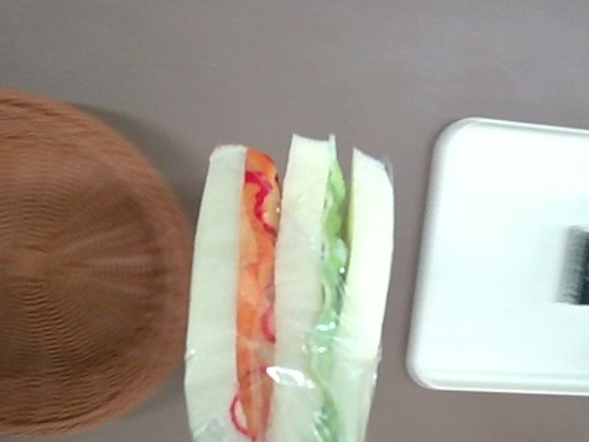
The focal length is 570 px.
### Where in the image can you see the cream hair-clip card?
I can't see the cream hair-clip card here.

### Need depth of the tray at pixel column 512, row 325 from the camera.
About 54cm

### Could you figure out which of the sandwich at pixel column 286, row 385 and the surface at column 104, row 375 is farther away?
The surface at column 104, row 375

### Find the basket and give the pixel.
column 24, row 259

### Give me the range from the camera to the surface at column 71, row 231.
About 52cm

